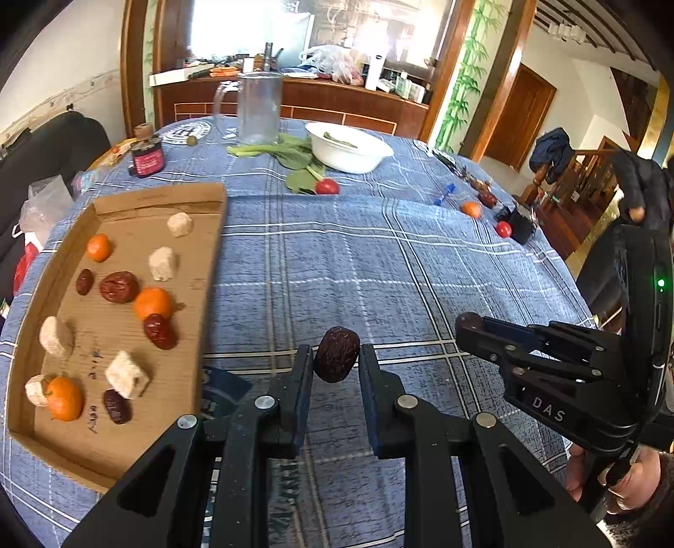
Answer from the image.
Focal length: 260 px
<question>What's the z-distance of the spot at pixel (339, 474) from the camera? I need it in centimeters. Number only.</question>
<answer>14.0</answer>
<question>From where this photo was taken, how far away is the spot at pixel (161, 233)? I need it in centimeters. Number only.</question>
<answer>24.3</answer>
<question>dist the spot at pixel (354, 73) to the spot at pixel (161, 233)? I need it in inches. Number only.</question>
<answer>35.2</answer>
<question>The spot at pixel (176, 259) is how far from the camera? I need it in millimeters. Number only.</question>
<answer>226</answer>
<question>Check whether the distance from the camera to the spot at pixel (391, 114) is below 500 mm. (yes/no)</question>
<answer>No.</answer>
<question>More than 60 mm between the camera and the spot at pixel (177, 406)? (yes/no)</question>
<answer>Yes.</answer>
